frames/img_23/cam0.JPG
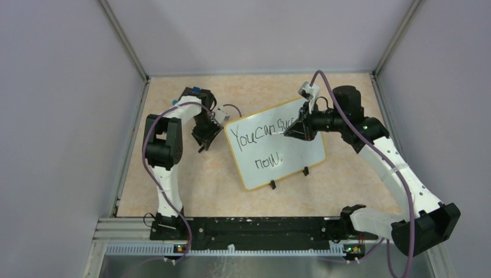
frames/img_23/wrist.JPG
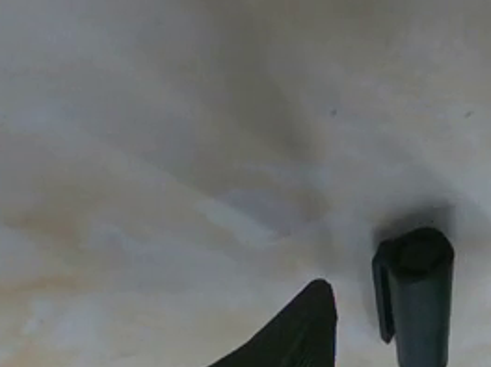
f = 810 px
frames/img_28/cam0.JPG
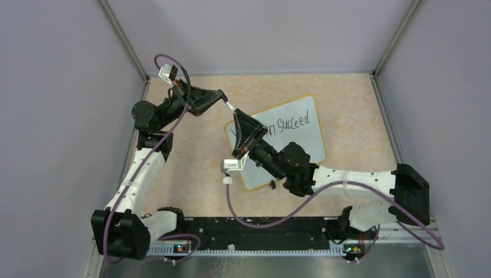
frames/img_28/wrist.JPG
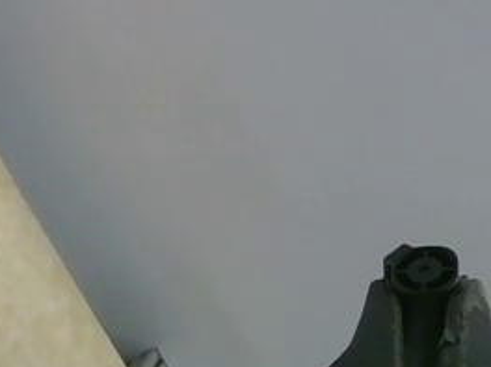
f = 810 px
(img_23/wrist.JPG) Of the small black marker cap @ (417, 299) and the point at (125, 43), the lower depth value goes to the point at (125, 43).
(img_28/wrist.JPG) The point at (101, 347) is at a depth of 0.90 m.
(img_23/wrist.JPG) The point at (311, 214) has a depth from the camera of 0.14 m.
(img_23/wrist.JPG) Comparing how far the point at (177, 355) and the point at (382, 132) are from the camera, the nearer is the point at (382, 132).
